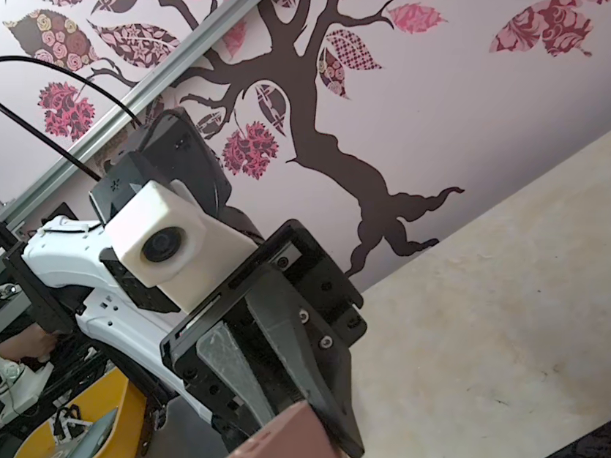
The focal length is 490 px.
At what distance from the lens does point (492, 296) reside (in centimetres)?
64.8

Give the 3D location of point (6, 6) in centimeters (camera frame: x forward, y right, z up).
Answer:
(63.9, -41.9, 29.3)

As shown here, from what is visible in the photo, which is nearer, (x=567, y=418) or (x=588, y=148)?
(x=567, y=418)

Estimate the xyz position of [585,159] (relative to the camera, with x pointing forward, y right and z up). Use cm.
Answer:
(75.2, 36.5, 8.5)

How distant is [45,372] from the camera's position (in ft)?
4.161

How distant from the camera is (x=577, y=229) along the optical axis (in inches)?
25.98

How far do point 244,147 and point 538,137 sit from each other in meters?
0.449

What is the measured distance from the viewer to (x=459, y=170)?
2.745 feet

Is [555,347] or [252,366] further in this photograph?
[555,347]

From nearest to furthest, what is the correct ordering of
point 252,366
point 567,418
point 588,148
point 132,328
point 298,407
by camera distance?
point 298,407, point 252,366, point 567,418, point 132,328, point 588,148

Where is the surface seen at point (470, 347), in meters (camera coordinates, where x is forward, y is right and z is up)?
(0.603, 0.182, -0.129)

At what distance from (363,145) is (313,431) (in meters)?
0.655

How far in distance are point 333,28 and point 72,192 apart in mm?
459

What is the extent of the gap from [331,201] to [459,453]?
41.3 centimetres

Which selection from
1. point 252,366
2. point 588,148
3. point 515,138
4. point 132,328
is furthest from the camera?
point 515,138

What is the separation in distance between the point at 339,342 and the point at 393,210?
59.8cm

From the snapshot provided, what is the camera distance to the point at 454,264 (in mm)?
732

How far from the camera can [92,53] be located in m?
0.679

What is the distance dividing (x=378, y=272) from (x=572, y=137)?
1.117ft

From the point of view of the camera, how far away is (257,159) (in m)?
0.777

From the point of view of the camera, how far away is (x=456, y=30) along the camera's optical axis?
2.497 feet

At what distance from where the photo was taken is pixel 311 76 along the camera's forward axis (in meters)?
0.748

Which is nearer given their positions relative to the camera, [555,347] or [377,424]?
[555,347]
